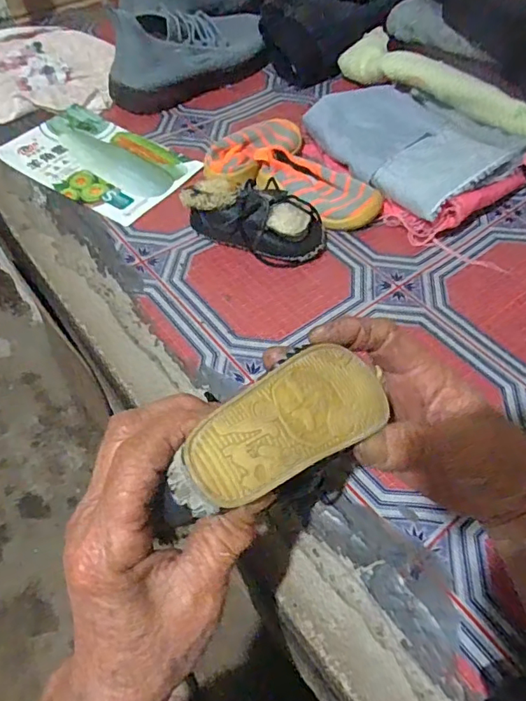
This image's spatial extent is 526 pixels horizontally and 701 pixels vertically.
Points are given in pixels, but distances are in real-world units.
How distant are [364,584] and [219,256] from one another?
298 millimetres

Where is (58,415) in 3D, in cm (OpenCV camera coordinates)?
(-42.1, 13.4, 102.4)

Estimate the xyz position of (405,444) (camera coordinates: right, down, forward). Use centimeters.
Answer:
(6.9, 4.6, 24.0)

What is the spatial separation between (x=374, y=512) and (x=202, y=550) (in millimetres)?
152

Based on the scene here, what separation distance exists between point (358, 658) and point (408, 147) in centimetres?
46.5

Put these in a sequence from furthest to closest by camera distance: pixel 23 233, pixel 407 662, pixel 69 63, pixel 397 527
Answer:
pixel 69 63
pixel 23 233
pixel 397 527
pixel 407 662

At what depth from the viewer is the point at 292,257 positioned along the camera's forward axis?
454 mm

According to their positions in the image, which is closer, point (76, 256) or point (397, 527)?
point (397, 527)

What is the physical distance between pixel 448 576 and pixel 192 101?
1.931 feet

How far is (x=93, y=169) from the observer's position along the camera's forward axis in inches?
21.14

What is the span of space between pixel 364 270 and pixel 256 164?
0.161 m

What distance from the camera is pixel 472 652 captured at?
27.9cm

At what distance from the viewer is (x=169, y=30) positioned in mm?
601

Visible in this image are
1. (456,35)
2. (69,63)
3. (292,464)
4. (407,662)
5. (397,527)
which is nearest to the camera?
(292,464)

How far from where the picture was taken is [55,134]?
56.8 cm

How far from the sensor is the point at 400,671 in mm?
276

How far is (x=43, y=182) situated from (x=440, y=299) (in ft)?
1.362

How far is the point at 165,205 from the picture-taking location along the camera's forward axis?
0.506 metres

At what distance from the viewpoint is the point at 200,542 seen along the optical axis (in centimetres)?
20.7

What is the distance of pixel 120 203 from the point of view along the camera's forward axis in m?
0.504

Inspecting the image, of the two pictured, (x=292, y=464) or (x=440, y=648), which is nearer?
(x=292, y=464)

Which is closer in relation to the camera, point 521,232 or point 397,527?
point 397,527

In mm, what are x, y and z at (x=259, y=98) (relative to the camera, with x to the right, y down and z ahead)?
(-5, -325, 642)
